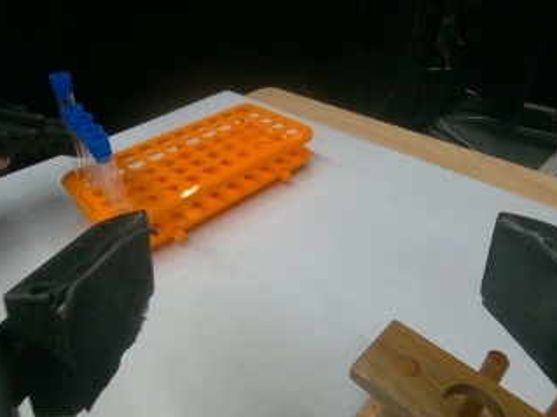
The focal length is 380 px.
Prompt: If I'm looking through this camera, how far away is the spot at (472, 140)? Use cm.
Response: 174.8 centimeters.

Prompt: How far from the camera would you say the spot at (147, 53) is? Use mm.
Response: 1206 millimeters.

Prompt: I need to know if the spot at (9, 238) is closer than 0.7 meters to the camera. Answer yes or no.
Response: Yes.

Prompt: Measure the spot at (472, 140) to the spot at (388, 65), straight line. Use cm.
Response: 58.0 centimeters.

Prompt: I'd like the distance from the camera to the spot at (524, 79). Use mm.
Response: 1444 millimeters.

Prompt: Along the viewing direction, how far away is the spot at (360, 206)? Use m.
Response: 0.386 meters.

